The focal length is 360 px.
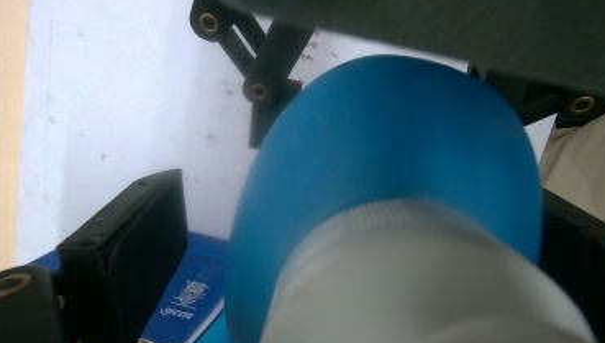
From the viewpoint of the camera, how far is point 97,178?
13.83 inches

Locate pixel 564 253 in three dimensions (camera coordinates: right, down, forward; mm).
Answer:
(54, 17, 75)

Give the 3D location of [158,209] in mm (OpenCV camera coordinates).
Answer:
(-34, 9, 83)

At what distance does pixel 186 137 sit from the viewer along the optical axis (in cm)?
34.0

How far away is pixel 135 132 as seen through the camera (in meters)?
0.342

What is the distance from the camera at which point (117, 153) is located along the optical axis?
0.346 meters

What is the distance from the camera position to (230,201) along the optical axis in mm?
348

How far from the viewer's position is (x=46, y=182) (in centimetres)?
35.5

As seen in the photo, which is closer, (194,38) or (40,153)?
(194,38)

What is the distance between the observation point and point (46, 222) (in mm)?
362

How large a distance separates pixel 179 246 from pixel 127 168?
289 mm

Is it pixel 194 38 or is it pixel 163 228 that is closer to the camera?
pixel 163 228

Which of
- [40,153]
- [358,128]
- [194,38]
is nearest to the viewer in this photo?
[358,128]

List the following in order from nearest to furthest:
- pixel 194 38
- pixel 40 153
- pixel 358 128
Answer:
pixel 358 128, pixel 194 38, pixel 40 153

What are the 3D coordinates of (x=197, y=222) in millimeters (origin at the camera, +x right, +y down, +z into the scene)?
(-105, 51, 353)

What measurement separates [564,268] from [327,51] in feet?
0.923

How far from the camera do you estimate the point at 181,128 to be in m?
0.340

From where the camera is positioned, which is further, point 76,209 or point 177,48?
point 76,209

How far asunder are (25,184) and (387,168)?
419mm

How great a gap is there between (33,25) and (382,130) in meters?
0.402

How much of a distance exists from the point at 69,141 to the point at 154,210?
1.095ft

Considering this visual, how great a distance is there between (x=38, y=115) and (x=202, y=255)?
0.215 m

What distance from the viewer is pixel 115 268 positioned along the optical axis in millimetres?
66
